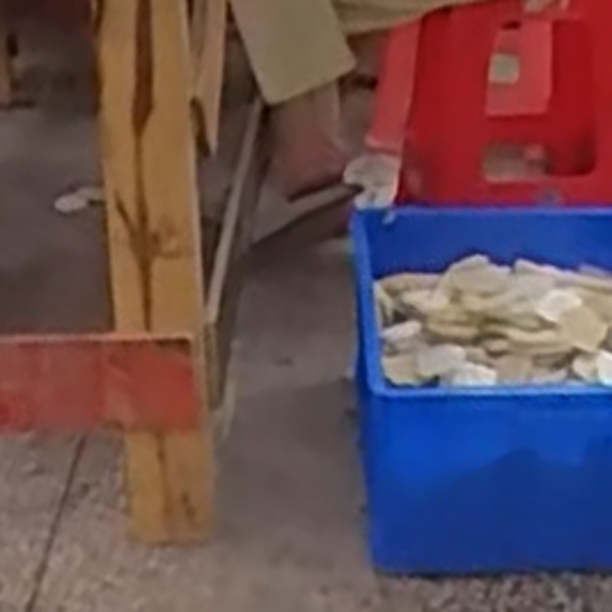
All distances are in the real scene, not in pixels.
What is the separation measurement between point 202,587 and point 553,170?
46.48 inches

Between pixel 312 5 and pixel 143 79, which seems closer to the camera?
pixel 143 79

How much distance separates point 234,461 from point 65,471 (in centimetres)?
19.8

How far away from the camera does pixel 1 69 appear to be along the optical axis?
2833 mm

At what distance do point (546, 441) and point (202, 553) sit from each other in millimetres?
399

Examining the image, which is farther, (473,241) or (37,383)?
(473,241)

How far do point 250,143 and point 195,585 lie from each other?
78.9 cm

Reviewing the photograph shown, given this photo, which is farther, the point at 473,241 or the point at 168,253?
the point at 473,241

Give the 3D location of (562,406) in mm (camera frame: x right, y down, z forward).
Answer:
(263, 103, 1605)

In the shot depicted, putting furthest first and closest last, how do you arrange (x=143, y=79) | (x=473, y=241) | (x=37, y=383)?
(x=473, y=241)
(x=37, y=383)
(x=143, y=79)

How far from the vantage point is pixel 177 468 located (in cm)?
163.6

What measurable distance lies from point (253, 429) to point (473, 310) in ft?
1.022

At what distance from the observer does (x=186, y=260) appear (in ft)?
5.094

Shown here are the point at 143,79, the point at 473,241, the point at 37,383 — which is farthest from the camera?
the point at 473,241

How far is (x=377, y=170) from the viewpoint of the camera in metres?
2.739

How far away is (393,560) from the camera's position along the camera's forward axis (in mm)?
1637

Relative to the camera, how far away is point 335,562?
1686 mm

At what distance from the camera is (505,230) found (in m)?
2.067

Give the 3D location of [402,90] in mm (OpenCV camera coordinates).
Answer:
(160, -358, 2610)

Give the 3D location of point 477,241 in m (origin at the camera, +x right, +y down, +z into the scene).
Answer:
(0.228, -0.085, 2.079)

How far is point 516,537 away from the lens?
160.9 centimetres

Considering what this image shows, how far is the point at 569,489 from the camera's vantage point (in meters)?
1.579

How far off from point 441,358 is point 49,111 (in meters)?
1.214
